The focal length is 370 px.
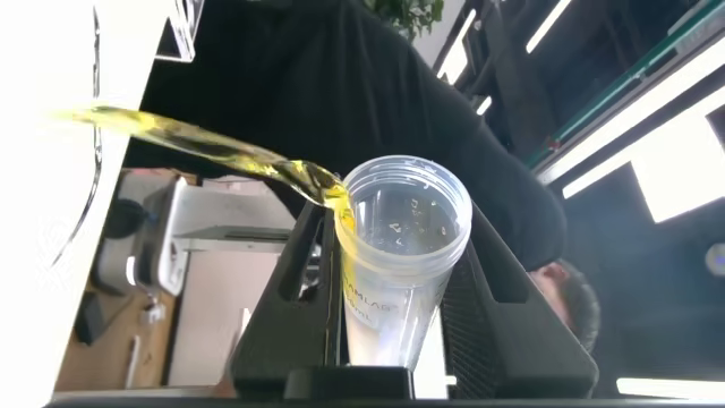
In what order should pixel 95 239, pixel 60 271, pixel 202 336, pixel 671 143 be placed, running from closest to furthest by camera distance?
1. pixel 60 271
2. pixel 95 239
3. pixel 671 143
4. pixel 202 336

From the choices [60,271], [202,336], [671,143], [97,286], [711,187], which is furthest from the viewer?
[202,336]

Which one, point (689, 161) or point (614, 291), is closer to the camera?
point (689, 161)

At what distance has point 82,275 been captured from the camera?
26.8 centimetres

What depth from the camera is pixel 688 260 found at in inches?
97.89

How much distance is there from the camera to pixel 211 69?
505 millimetres

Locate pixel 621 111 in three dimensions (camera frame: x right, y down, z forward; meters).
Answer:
(1.818, -0.670, 2.526)

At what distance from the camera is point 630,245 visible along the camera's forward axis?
2.852m

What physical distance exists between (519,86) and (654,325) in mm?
2494

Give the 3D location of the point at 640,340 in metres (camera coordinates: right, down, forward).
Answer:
(2.145, 1.008, 2.775)

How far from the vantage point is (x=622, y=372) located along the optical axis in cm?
290.7

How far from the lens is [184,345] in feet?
9.417

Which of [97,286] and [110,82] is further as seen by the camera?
[97,286]

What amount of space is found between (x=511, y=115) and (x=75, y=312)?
4049 millimetres

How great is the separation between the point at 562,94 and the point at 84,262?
13.579 feet

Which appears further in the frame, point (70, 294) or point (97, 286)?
point (97, 286)

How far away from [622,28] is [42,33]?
12.648 ft

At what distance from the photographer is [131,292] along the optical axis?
177.1 centimetres

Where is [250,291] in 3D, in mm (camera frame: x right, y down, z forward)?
(-942, 725, 3193)

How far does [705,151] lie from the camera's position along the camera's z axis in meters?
2.124

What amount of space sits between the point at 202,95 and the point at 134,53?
185mm

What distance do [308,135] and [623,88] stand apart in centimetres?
289.7

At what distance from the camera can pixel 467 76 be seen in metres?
4.848
